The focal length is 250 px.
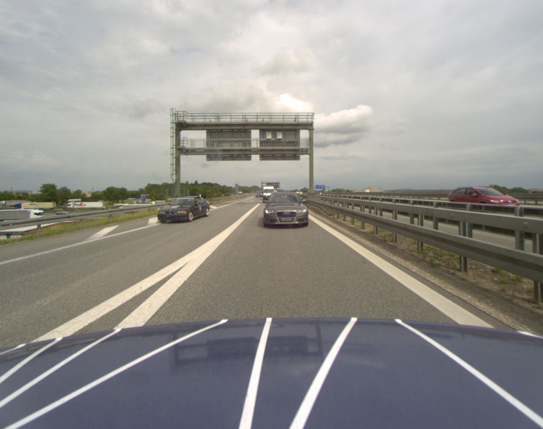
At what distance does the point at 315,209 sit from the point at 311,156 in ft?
31.5

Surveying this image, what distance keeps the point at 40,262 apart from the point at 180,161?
23351 millimetres

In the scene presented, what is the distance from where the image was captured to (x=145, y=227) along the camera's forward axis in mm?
12567

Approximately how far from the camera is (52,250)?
808 centimetres

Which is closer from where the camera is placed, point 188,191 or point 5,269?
point 5,269

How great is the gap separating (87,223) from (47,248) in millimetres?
6134

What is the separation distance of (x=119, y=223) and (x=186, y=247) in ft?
30.9

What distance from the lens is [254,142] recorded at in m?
27.7

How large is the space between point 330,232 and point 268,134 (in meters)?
20.9

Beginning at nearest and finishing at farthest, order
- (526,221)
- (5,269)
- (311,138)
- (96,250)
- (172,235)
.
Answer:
(526,221) < (5,269) < (96,250) < (172,235) < (311,138)

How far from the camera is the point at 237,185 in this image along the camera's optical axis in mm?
64692

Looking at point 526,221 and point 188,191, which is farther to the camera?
point 188,191

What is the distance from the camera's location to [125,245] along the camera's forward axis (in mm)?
8478

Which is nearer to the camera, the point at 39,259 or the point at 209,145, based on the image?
the point at 39,259

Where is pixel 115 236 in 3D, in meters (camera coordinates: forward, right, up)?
(10.25, -6.33, -0.87)

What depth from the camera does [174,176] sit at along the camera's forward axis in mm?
27076

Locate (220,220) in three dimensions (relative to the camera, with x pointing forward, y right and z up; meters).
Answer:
(14.40, -2.92, -0.33)

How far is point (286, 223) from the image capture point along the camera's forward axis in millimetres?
11951

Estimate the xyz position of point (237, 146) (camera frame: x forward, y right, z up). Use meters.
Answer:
(28.73, -4.00, 7.96)

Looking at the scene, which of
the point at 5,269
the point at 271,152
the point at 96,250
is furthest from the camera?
the point at 271,152

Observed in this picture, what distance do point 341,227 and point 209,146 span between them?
870 inches

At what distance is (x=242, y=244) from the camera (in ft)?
26.0

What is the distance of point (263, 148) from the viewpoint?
2776 centimetres
